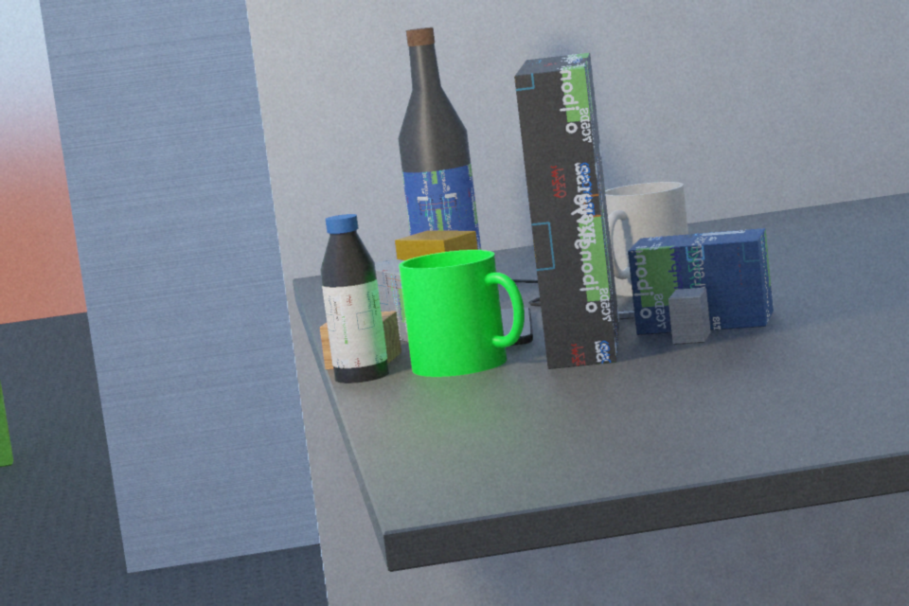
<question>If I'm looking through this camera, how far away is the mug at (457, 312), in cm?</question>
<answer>195 cm or so.</answer>
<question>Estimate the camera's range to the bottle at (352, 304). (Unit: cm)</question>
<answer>Roughly 197 cm.</answer>
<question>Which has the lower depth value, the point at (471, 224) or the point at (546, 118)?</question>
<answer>The closer one is the point at (546, 118).</answer>
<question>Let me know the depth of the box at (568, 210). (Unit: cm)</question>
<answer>It's 191 cm away.</answer>
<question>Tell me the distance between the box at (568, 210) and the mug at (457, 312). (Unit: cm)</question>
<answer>My estimate is 14 cm.</answer>
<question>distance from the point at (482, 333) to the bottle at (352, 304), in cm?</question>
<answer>12 cm or so.</answer>
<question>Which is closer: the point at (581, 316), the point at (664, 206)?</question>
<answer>I'd say the point at (581, 316).</answer>
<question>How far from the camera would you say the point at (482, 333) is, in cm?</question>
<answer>I'd say 196 cm.</answer>
